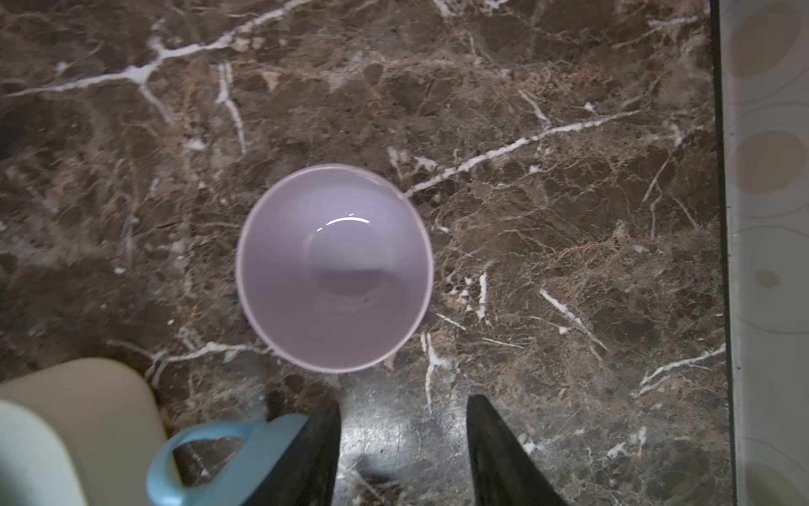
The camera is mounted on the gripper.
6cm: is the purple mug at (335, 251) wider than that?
yes
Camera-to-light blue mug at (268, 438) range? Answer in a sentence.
The range from the camera to the light blue mug at (268, 438) is 21.0cm.
